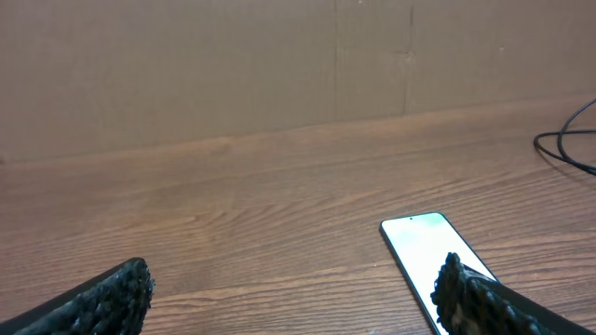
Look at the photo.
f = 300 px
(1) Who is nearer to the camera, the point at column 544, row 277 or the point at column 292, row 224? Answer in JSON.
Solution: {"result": "point at column 544, row 277"}
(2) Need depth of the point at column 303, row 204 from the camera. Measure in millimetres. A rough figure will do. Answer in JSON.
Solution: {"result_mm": 400}
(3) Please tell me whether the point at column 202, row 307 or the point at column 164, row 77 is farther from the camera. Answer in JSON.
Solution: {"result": "point at column 164, row 77"}
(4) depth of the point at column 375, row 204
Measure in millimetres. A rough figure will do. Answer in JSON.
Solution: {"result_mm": 387}
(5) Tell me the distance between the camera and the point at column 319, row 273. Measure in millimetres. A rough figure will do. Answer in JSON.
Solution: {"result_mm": 302}
